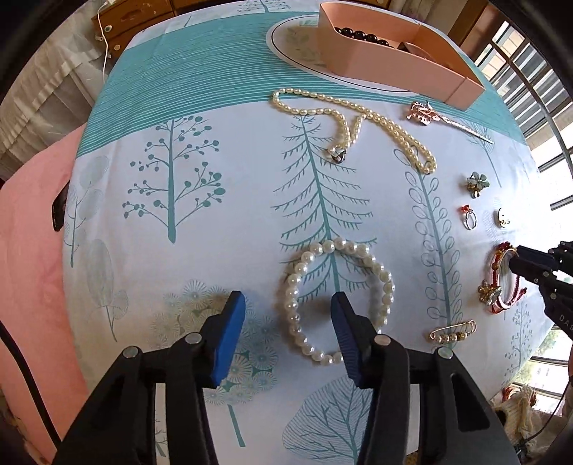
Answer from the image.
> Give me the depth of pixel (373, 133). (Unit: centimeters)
Depth: 14.8 centimeters.
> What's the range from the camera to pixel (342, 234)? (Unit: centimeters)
13.5 centimeters or so.
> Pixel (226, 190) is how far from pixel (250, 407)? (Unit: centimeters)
My estimate is 14.6 centimeters.
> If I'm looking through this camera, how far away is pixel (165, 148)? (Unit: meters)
Roughly 0.143 meters.
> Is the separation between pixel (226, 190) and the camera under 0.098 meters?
no
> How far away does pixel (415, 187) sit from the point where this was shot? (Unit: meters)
I'd estimate 0.141 meters.
